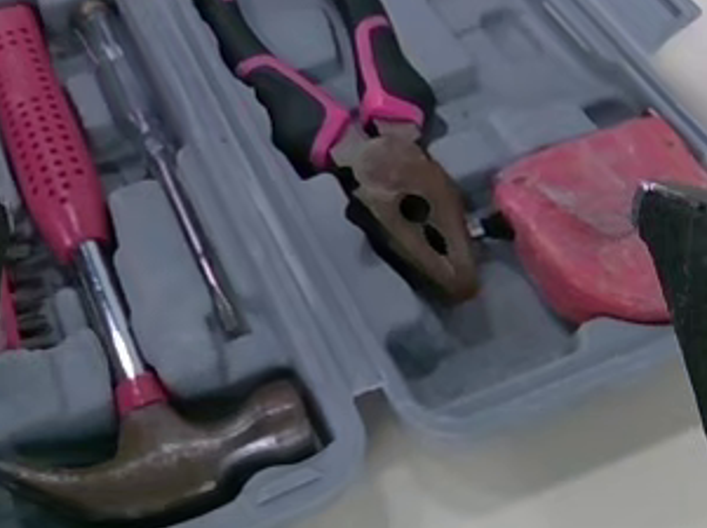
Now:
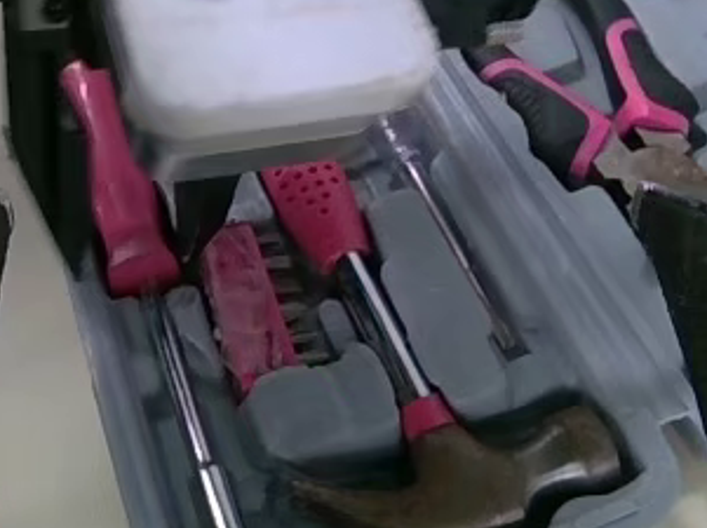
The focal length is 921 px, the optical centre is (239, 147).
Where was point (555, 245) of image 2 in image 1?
[280, 229]
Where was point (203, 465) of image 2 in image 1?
out of view
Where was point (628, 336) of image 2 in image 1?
[337, 314]
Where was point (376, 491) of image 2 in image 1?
[80, 469]
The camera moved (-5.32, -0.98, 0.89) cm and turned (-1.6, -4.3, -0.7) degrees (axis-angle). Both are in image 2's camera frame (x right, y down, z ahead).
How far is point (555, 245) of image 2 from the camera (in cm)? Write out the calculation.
Match in image 1: (280, 229)
Lens distortion: small
Without the rotation = (280, 229) rotated by (1.6, 4.3, 0.7) degrees = (349, 204)
Disparity in x = 349 − 555 = -206 px
Pixels from centre = 349 − 239 = 110 px
Depth = (focal length × move right − pixels from centre × move ahead) / disparity = (921 × (-5.32) − 110 × 0.89) / (-206) = (-4899.72 − 97.9) / (-206) = -4997.62 / (-206) = 24.3 cm
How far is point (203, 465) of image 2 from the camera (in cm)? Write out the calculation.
Match in image 1: out of view, so can't triangulate
Depth by eye ≈ 21.7 cm
